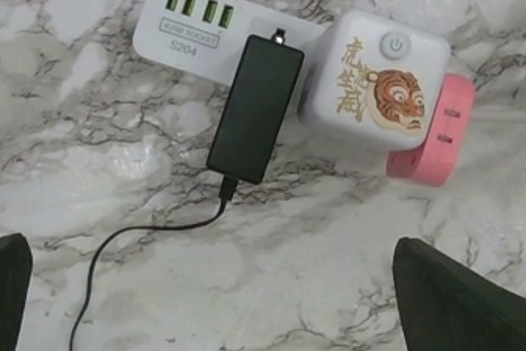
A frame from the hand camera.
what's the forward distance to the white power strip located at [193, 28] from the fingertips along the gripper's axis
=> Approx. 8.0 inches.
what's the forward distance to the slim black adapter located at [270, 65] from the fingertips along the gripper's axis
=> Approx. 6.1 inches.
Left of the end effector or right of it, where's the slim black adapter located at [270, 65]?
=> Right.
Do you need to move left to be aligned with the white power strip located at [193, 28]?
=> Yes.
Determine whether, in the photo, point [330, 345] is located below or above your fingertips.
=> Below.
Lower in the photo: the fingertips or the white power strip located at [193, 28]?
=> The fingertips.
